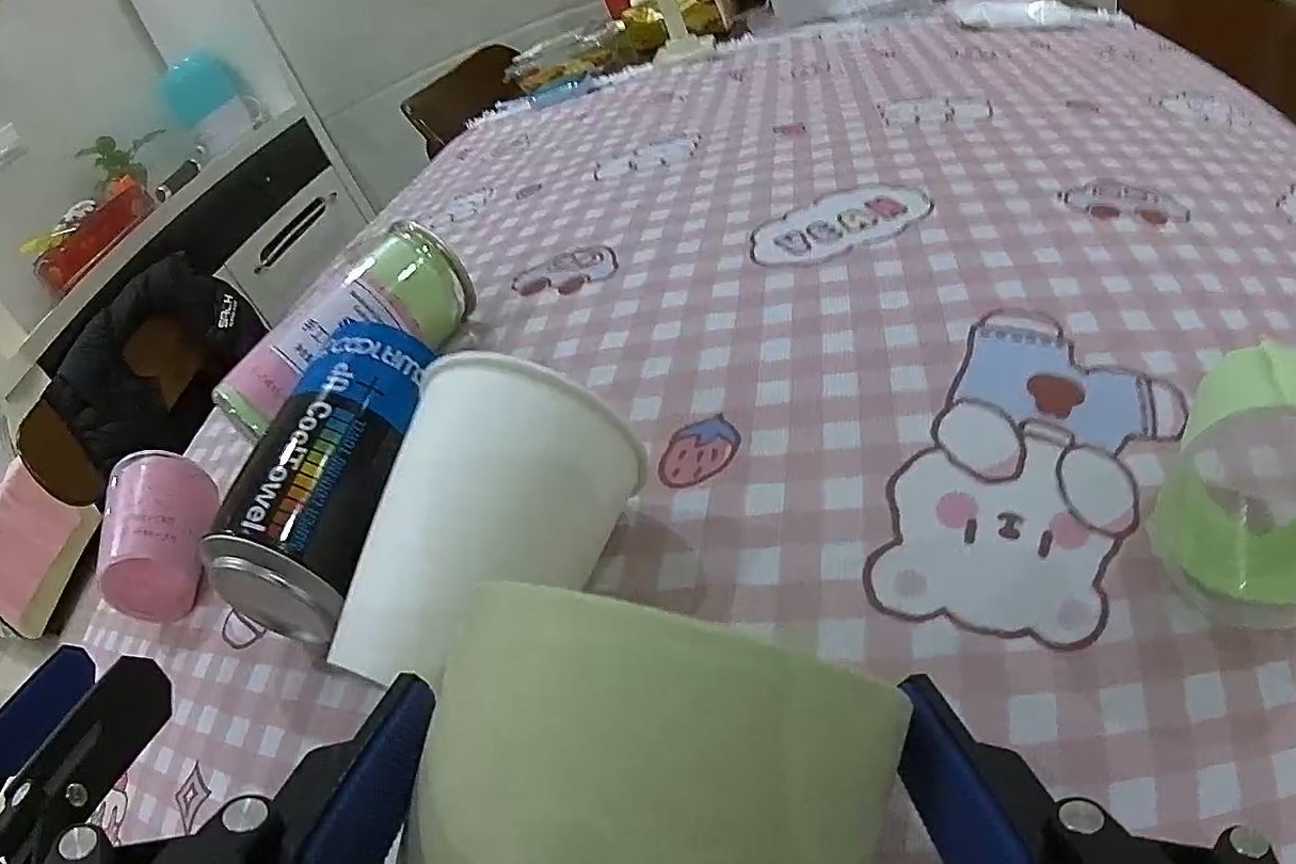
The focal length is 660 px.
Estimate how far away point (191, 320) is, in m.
0.843
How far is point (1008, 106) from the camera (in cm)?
33.9
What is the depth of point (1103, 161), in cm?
26.8
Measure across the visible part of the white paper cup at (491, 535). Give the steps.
Physical span ≈ 6.0 cm
Opposite edges: (382, 497), (591, 571)
Span in pixels = √((591 - 382)² + (571 - 497)²) = 222 px
